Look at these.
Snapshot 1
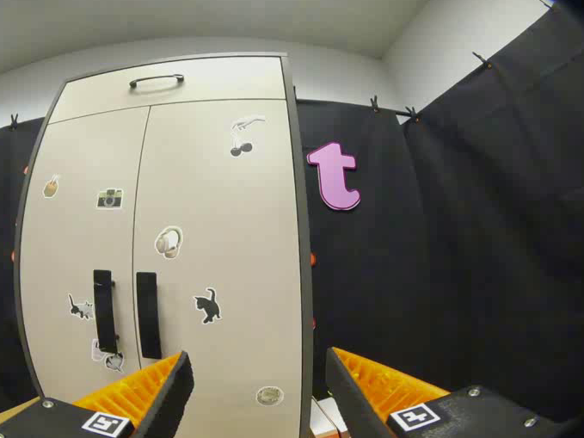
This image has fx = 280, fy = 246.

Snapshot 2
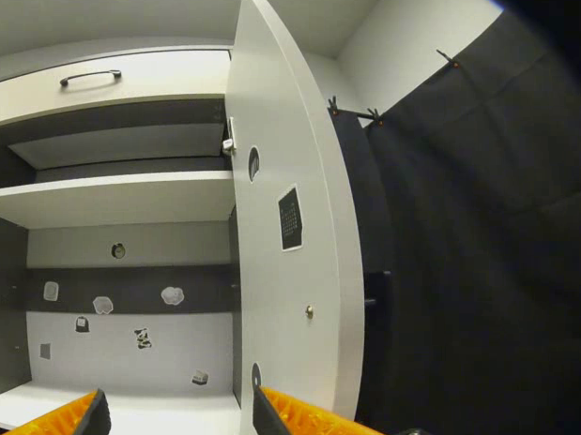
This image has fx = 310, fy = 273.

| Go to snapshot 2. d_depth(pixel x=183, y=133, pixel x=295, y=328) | 40.5 cm |
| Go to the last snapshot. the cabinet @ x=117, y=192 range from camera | 45.0 cm |
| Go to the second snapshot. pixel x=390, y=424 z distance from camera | 84.7 cm |
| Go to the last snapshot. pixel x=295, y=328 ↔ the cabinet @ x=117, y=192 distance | 41.2 cm |
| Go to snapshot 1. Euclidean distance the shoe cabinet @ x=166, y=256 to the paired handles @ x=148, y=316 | 11.1 cm |
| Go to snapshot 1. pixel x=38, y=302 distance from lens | 32.0 cm |
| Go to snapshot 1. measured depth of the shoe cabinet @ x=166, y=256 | 39.5 cm |
